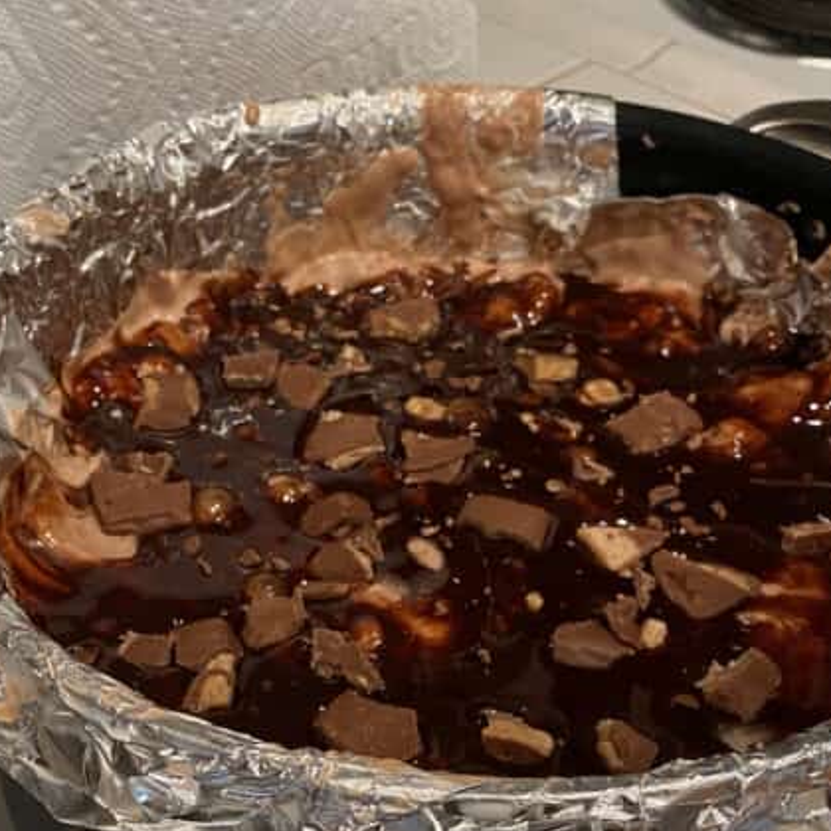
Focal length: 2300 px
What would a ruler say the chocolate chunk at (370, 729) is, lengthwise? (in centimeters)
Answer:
Probably 2.7 cm.
